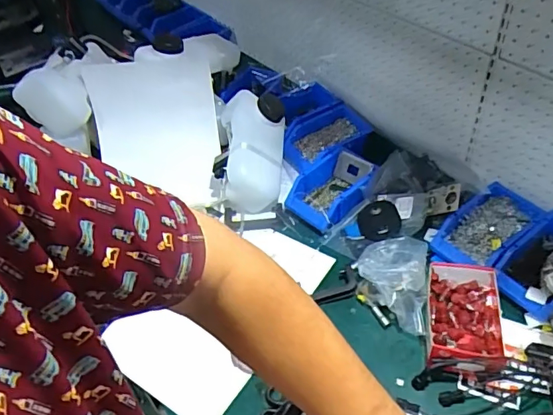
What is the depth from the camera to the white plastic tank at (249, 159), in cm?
103.9
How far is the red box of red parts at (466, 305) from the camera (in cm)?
81.8
